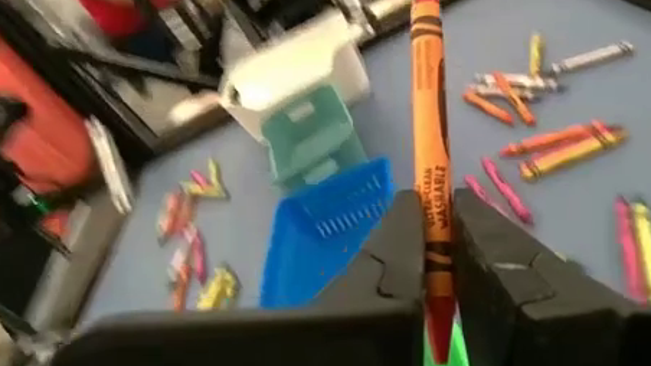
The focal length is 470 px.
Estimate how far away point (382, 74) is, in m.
0.666
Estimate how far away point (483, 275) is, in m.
0.073
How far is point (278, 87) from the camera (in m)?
0.662
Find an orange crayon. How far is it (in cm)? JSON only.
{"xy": [429, 107], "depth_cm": 11.1}
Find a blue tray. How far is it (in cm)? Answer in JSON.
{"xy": [327, 216], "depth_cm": 43.4}
